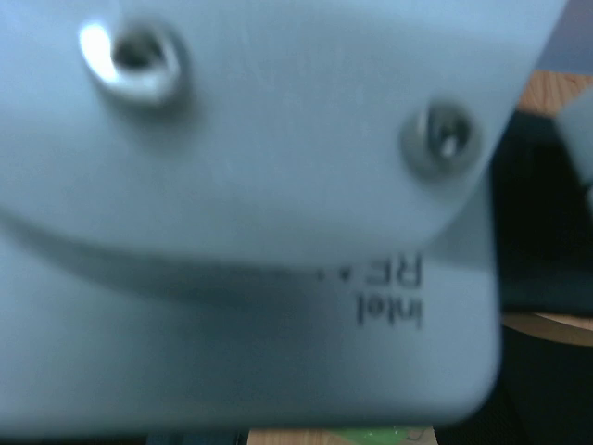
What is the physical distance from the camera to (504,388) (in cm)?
7.5

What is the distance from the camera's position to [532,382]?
0.066 meters

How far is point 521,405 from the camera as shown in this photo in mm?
70

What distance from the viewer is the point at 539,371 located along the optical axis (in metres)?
0.064

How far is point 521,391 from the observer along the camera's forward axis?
0.227 ft

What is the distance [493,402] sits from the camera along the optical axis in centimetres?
7.9

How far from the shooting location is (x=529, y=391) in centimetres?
6.7

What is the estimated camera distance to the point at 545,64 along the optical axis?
0.588 m
